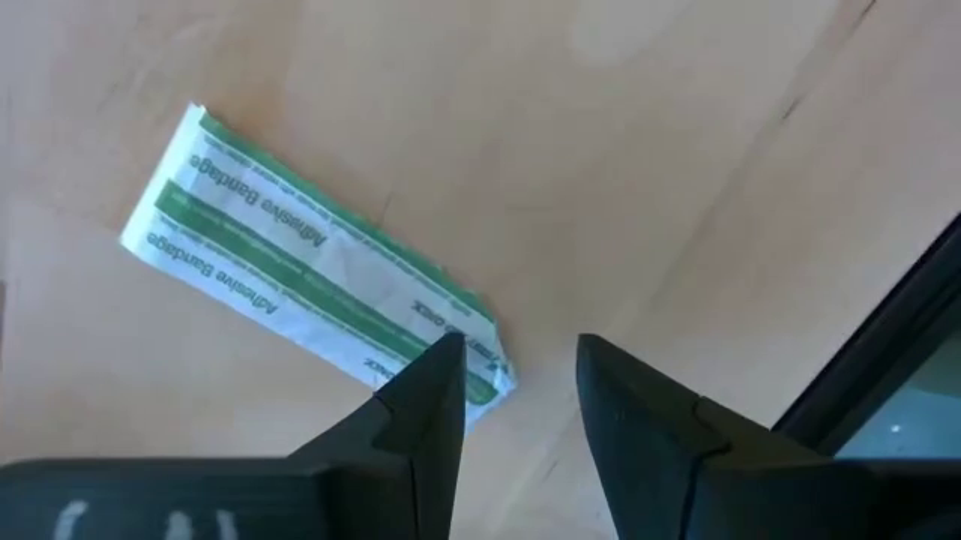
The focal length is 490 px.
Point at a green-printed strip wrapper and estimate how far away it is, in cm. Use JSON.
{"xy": [234, 225], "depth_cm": 10.5}
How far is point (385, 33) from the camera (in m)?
0.090
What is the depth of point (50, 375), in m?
0.120
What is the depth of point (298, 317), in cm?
11.5
